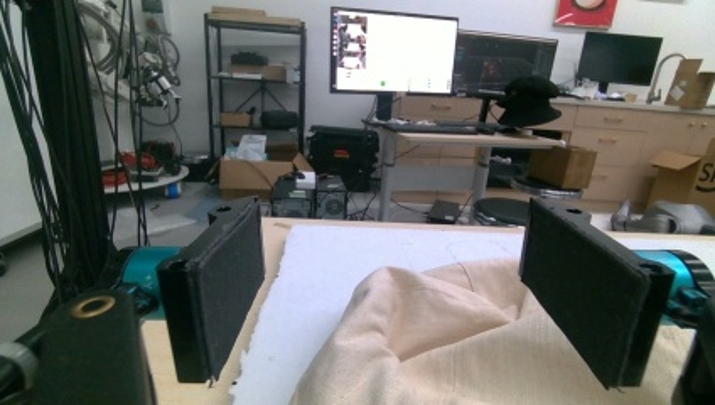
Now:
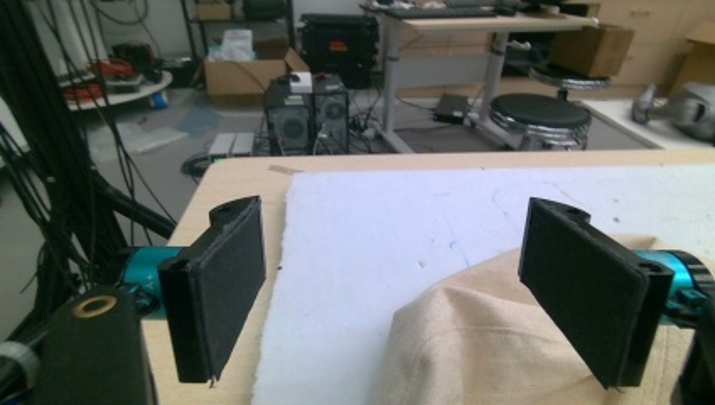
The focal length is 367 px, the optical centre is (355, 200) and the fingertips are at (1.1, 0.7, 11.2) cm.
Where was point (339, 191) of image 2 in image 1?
[327, 237]
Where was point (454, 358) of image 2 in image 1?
[384, 305]
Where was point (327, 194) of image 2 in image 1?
[318, 239]
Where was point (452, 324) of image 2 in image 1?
[388, 283]
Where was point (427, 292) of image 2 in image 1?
[375, 270]
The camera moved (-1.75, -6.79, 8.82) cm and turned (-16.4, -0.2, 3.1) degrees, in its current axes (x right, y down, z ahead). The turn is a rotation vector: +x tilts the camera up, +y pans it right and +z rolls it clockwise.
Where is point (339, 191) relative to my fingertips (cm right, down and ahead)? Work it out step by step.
Match in image 1: (327, 237)
Lens distortion: small
Without the rotation = (327, 237) rotated by (16.4, 0.2, -3.1) degrees = (327, 133)
Shift in y = 133 - 191 = -58 px
Pixels from centre = 133 - 200 = -67 px
Depth = (focal length * move down - pixels from centre * move ahead) / shift = (367 * (-6.79) - (-67) * 8.82) / (-58) = (-2491.93 - (-590.94)) / (-58) = -1900.99 / (-58) = 32.8 cm
Right of the camera = (x - centre x) * depth / focal length = (339 - 355) * 32.8 / 367 = -1.4 cm
Down from the camera = (y - centre y) * depth / focal length = (191 - 200) * 32.8 / 367 = -0.8 cm
From the fingertips = (right, down, depth) - fingertips = (-1.4, -0.8, 32.8) - (1.1, 0.7, 11.2) = (-2.5, -1.5, 21.6) cm
Would closing now pinch that exact spot? no
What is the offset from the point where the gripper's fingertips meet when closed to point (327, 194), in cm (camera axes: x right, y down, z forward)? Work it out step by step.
Match in image 1: (318, 239)
Lens distortion: small
Without the rotation = (318, 239) rotated by (16.4, 0.2, -3.1) degrees = (318, 135)
Shift in y = 135 - 194 = -59 px
Pixels from centre = 135 - 200 = -65 px
Depth = (focal length * move down - pixels from centre * move ahead) / shift = (367 * (-6.79) - (-65) * 8.82) / (-59) = (-2491.93 - (-573.3)) / (-59) = -1918.63 / (-59) = 32.5 cm
Right of the camera = (x - centre x) * depth / focal length = (327 - 355) * 32.5 / 367 = -2.5 cm
Down from the camera = (y - centre y) * depth / focal length = (194 - 200) * 32.5 / 367 = -0.5 cm
From the fingertips = (right, down, depth) - fingertips = (-2.5, -0.5, 32.5) - (1.1, 0.7, 11.2) = (-3.6, -1.2, 21.3) cm
Would closing now pinch that exact spot? no
